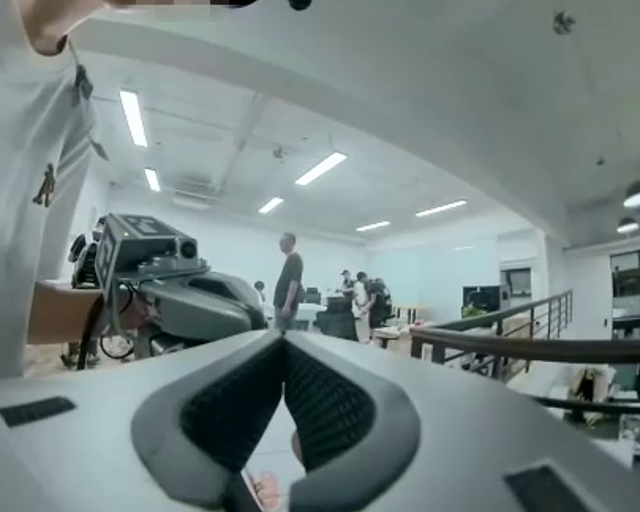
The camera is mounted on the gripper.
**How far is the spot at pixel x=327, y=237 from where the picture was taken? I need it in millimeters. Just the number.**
6979

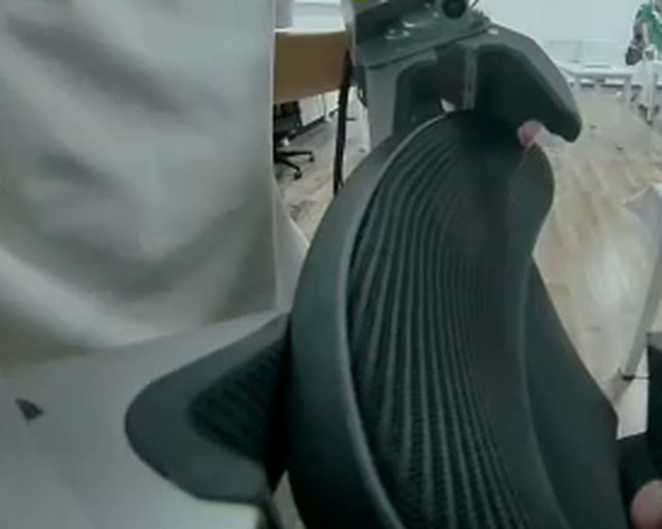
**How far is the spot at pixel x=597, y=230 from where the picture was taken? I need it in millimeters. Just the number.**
1692

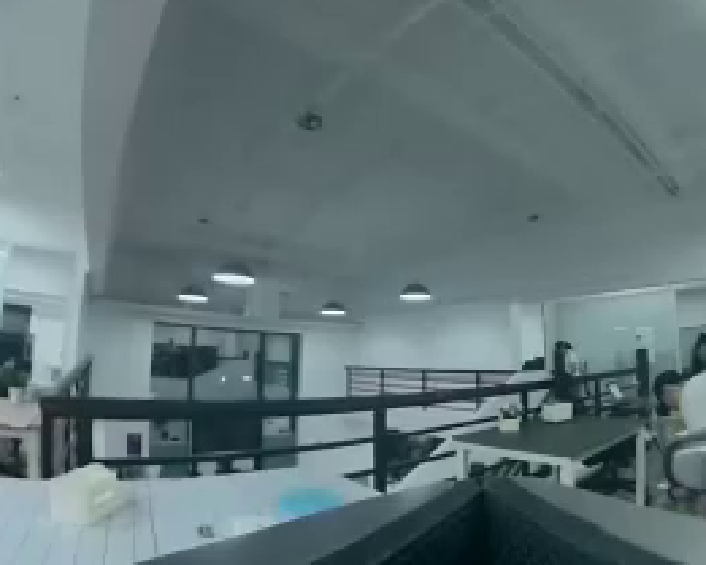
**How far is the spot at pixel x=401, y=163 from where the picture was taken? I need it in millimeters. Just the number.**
4579

